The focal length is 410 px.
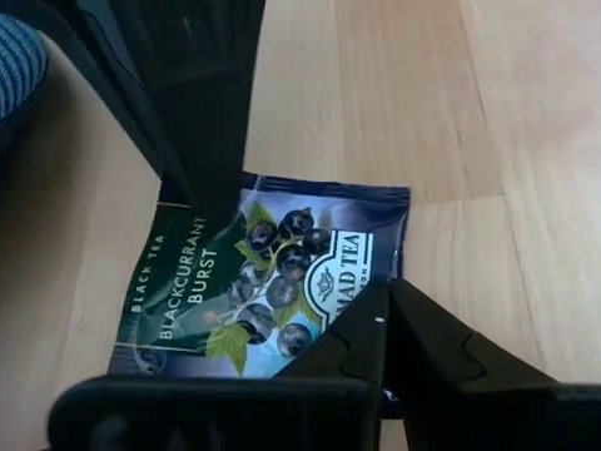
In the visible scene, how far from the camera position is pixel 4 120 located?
0.159 m

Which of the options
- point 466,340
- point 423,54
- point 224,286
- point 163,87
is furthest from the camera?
point 423,54

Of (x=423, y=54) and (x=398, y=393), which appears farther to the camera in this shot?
(x=423, y=54)

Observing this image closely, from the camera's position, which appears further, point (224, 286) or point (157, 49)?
point (224, 286)

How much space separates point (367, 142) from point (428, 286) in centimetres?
5.2

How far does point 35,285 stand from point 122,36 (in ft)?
0.332

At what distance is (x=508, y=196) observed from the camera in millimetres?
115

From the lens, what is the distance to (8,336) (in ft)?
0.469

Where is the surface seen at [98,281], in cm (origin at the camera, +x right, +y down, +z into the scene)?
(-6.7, 1.9, 14.2)

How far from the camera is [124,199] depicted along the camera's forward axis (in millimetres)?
152

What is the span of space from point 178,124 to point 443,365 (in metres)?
0.077

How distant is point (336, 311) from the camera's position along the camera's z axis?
106mm

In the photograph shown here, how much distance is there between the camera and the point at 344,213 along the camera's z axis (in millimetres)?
118

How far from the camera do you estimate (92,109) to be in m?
0.175

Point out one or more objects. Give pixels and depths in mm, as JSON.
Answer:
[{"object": "blackcurrant sachet", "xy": [264, 282], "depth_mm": 112}]

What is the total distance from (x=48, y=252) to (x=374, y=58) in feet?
0.447

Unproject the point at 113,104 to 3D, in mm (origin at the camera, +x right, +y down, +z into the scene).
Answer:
(-46, -30, 106)

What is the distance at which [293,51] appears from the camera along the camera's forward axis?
0.518 ft
